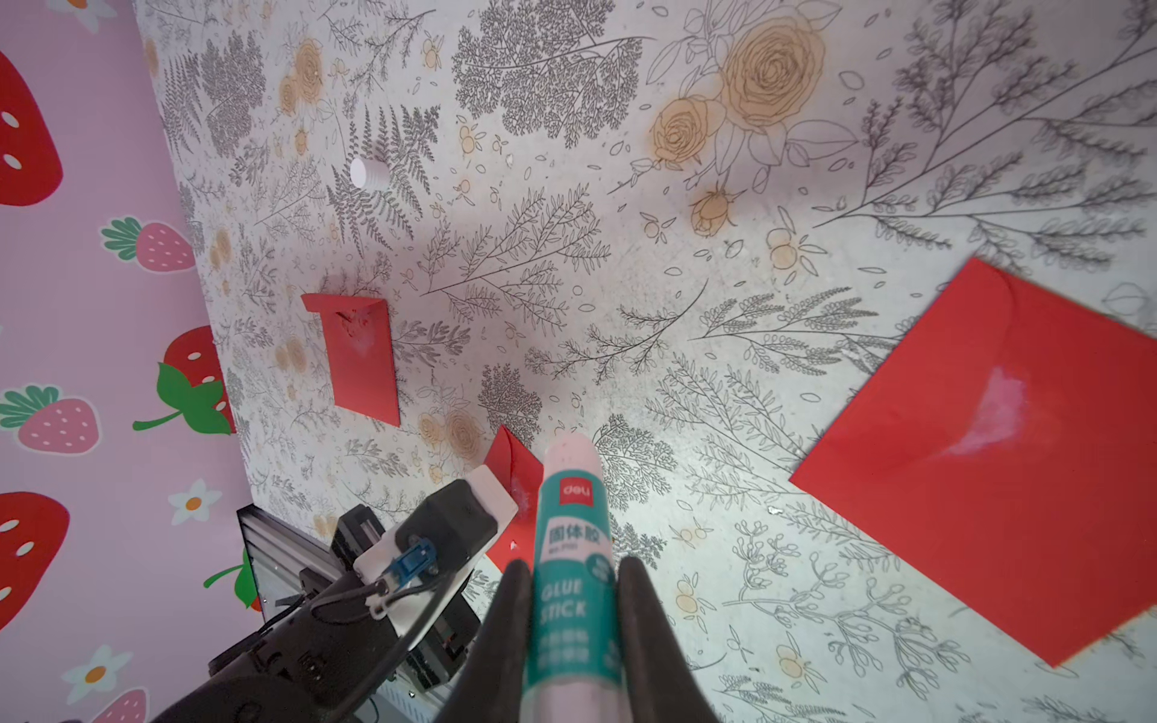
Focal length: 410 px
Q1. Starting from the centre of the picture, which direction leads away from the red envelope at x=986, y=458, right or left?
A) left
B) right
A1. A)

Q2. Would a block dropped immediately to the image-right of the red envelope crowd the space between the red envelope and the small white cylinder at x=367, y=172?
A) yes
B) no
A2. B)

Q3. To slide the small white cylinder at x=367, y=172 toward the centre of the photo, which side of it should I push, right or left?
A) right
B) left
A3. B)

